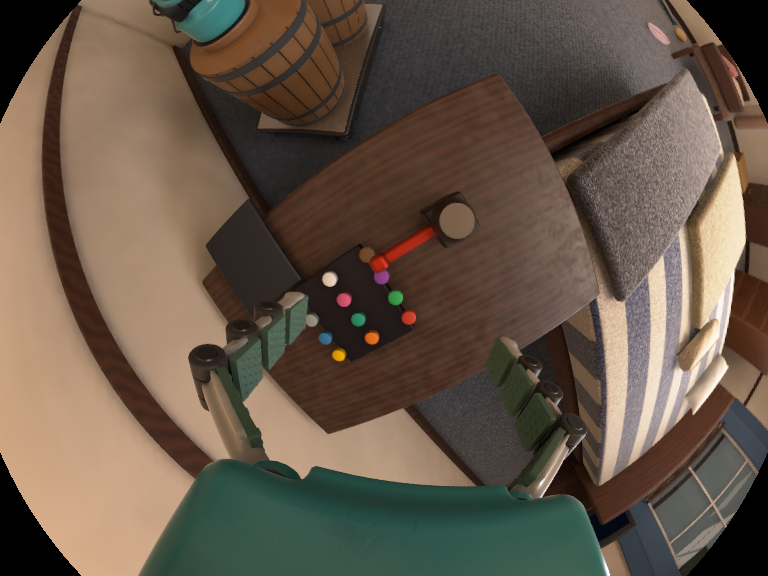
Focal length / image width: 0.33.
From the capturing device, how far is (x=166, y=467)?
0.875 ft

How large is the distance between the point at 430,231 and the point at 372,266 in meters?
0.11

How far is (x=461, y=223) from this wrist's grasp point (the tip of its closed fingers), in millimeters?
250

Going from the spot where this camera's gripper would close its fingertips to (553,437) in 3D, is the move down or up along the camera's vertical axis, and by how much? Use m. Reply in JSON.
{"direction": "down", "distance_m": 0.027}

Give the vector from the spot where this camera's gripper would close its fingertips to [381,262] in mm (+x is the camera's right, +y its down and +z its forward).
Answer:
(-15, -69, 263)

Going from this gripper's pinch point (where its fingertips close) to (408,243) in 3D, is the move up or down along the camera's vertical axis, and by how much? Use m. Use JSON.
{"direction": "up", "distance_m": 0.099}

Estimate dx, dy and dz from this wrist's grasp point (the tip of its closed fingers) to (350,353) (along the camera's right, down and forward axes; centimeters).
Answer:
(-8.5, 11.9, 40.0)

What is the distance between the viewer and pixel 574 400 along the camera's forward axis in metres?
1.12

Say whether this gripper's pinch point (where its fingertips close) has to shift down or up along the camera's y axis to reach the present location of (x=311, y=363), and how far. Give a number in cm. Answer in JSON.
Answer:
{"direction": "down", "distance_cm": 16.5}

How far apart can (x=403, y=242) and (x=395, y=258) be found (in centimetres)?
3.0

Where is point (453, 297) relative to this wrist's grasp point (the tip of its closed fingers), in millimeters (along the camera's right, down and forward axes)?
(138, -7, 375)

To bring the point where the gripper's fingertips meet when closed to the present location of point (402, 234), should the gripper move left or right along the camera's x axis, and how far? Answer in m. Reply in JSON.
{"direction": "right", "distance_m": 0.026}

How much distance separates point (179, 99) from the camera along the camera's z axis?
2.518 ft

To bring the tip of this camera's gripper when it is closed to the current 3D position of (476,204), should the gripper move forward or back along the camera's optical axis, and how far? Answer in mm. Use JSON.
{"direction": "forward", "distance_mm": 313}

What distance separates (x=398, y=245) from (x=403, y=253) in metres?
0.02

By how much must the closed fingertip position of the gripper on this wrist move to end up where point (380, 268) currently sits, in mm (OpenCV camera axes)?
(-16, -59, 266)

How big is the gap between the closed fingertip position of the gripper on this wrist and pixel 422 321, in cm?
40.7

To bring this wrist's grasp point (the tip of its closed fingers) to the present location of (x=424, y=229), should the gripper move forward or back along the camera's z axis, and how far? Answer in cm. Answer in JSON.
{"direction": "forward", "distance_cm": 25.1}

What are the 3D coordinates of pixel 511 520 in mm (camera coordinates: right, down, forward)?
(23, 42, 28)

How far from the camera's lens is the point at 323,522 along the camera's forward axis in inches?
1.01
